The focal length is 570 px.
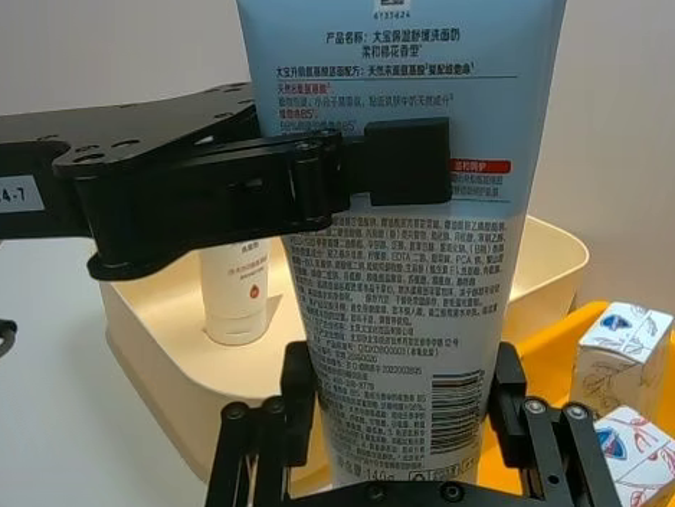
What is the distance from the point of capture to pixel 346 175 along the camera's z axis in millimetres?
130

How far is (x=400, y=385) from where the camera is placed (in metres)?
0.149

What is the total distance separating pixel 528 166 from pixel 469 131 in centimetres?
1.7

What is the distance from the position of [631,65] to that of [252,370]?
0.360 meters

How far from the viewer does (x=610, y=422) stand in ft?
0.767

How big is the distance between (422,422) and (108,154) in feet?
0.335

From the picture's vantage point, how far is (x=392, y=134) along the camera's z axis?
0.403 ft

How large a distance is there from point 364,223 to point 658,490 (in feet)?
0.546

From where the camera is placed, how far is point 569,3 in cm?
43.1

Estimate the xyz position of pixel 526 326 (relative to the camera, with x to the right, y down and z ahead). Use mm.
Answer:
(136, 53, 403)

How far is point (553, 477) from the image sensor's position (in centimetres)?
13.2

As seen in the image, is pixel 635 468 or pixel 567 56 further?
pixel 567 56

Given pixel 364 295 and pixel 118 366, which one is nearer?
pixel 364 295

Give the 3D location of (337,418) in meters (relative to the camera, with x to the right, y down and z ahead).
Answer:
(0.000, 0.047, 0.161)

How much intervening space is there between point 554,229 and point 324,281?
387 mm

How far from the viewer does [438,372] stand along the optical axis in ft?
0.476

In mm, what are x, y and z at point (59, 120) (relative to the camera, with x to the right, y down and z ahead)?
(-75, -36, 155)

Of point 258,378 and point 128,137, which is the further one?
point 258,378

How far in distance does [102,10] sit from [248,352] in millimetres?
440

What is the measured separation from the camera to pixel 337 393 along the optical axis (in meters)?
0.157

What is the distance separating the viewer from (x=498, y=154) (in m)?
0.125

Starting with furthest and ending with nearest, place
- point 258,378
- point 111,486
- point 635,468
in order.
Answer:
1. point 258,378
2. point 111,486
3. point 635,468

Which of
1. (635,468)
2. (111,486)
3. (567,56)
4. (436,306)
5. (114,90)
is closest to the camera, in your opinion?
(436,306)
